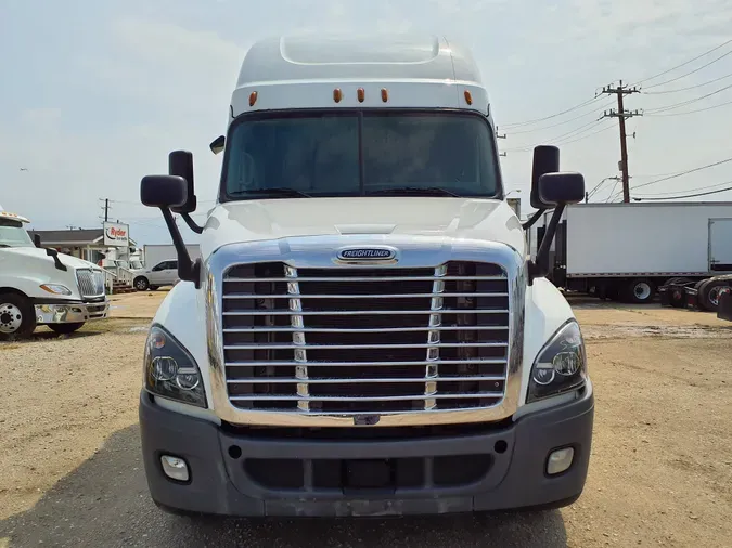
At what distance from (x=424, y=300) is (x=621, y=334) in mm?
10896

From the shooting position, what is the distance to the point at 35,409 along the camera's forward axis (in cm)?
638

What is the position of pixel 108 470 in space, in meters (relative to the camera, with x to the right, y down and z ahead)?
(-1.99, 1.53, 4.55)

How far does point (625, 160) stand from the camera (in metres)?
34.4

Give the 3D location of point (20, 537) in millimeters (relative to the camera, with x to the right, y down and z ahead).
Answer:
(-2065, 1577, 3504)

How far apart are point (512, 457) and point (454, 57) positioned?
3.23 m

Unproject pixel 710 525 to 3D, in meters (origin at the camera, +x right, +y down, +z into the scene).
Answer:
(2.08, 1.52, 3.54)

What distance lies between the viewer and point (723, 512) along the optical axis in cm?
371

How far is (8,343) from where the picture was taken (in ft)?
37.0

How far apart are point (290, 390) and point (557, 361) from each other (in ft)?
4.46

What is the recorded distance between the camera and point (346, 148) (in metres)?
4.27

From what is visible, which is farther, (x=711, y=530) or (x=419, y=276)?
(x=711, y=530)

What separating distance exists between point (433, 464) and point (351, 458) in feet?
1.29

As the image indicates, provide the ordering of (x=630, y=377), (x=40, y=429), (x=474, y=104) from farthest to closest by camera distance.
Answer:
(x=630, y=377), (x=40, y=429), (x=474, y=104)

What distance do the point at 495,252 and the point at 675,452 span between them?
316 cm

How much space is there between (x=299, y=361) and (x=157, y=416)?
0.77m

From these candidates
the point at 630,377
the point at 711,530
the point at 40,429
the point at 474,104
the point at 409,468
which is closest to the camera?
the point at 409,468

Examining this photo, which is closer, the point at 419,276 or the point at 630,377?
the point at 419,276

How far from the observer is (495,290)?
113 inches

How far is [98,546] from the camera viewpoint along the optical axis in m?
3.38

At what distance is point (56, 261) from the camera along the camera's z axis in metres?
11.7

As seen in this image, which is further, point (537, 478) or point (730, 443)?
point (730, 443)

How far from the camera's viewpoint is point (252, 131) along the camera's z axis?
4.40 metres
